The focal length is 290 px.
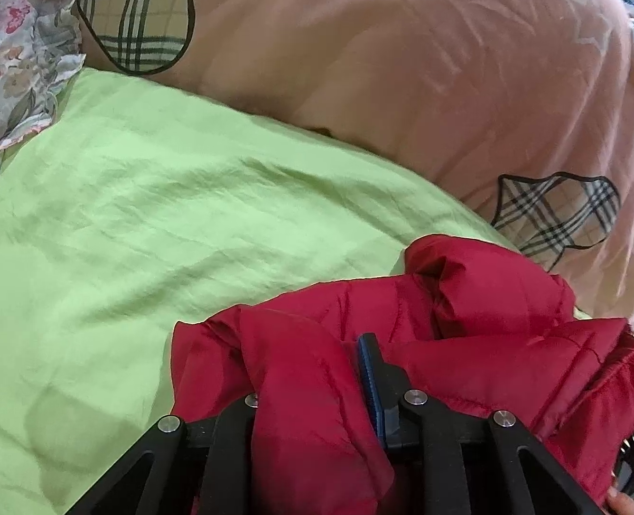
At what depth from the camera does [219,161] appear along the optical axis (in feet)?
0.555

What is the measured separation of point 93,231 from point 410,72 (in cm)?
21.7

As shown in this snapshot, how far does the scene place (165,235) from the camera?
145 millimetres

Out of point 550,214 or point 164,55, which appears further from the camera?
point 550,214

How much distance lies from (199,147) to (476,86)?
18.9 cm

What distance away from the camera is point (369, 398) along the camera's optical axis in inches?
3.13

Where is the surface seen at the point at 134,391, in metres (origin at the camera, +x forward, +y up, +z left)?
(0.113, -0.065, 0.091)

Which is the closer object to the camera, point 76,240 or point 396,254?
point 76,240

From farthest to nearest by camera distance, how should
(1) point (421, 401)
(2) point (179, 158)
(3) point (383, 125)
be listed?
(3) point (383, 125) → (2) point (179, 158) → (1) point (421, 401)

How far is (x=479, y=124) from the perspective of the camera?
0.177 metres

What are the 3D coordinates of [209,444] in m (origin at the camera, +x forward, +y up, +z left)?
(0.064, -0.051, 0.030)

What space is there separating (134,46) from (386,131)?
8.78 inches

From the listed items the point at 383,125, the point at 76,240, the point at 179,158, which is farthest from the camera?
the point at 383,125

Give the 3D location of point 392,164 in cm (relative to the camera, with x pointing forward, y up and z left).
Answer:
(21.6, 7.2, -5.8)

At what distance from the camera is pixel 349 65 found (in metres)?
0.165

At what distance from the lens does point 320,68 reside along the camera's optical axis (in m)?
0.170

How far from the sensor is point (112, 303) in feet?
0.410

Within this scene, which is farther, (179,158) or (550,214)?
(550,214)

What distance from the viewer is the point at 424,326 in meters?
0.159

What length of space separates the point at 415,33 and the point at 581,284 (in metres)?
0.373

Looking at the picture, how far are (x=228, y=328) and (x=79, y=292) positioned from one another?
9.2 cm

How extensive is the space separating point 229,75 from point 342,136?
10.0cm

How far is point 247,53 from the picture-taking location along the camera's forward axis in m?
0.167
